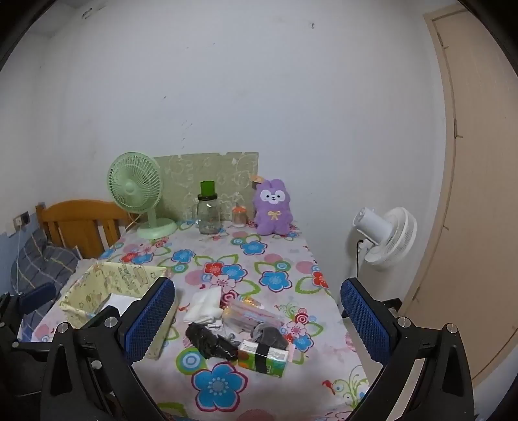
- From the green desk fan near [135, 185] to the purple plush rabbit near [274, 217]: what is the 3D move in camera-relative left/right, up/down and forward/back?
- right by 0.447 m, then down by 0.101 m, then forward by 0.151 m
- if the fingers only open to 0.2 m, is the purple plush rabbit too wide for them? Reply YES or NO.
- NO
